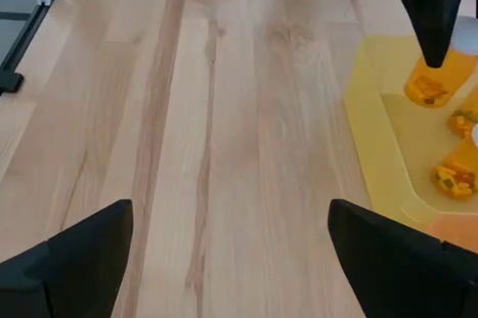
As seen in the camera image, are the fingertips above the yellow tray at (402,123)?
No.

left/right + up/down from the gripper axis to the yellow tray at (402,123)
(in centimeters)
You'd move 19.9 cm to the right and 3.2 cm down.

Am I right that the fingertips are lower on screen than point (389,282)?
No.

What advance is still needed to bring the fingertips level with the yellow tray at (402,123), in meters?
Approx. 0.233 m.

